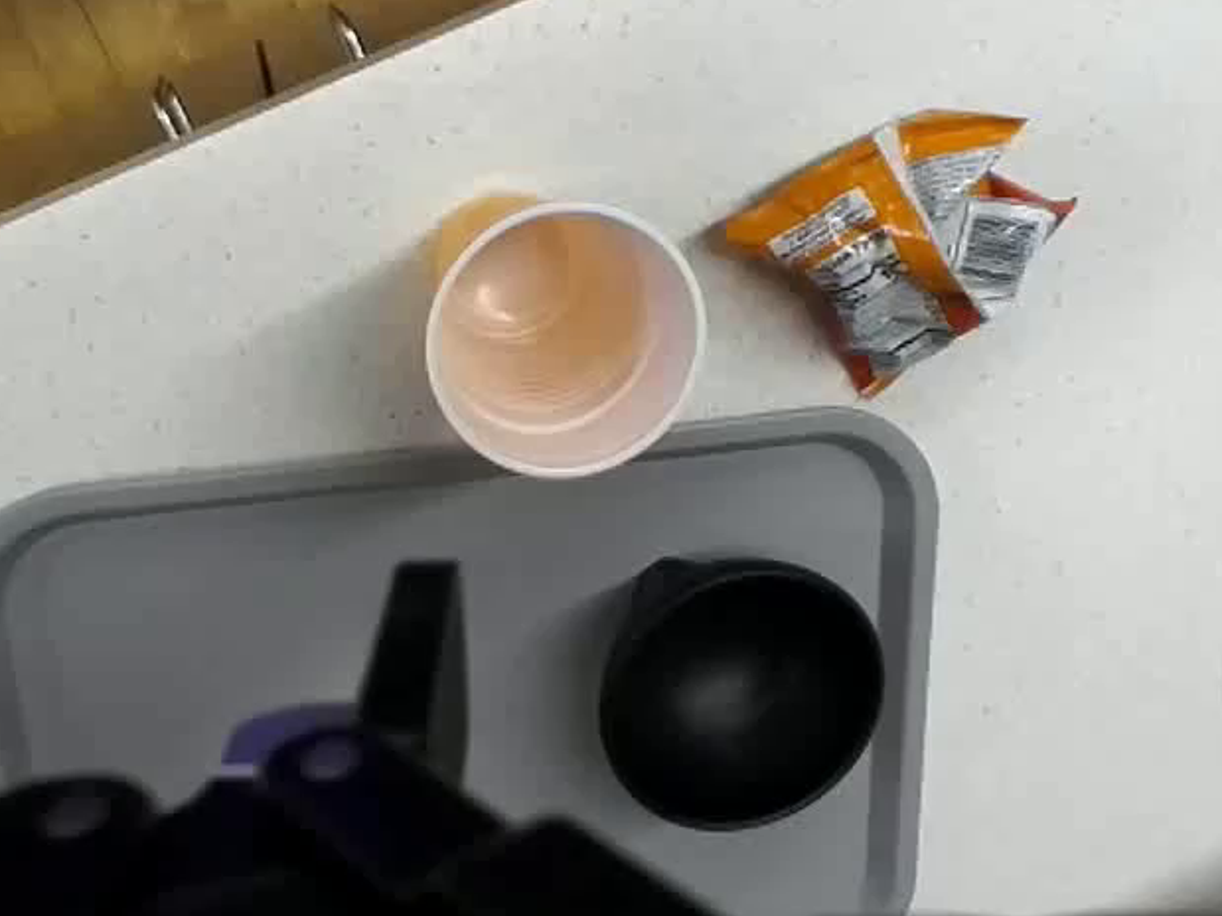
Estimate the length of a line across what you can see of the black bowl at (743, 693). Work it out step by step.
True size ≈ 12.3 cm
Edge pixels: (601, 684), (878, 707)
Apparent size = sqrt((878 - 601)^2 + (707 - 684)^2) = 278 px
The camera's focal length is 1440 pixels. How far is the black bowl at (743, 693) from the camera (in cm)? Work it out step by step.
Distance from the camera = focal length * true size / apparent size = 1440 * 12.3 / 278 = 63.7 cm
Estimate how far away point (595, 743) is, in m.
0.655
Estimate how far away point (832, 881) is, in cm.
71.2
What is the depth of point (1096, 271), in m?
0.632
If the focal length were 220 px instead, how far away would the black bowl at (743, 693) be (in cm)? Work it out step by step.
Distance from the camera = focal length * true size / apparent size = 220 * 12.3 / 278 = 9.7 cm
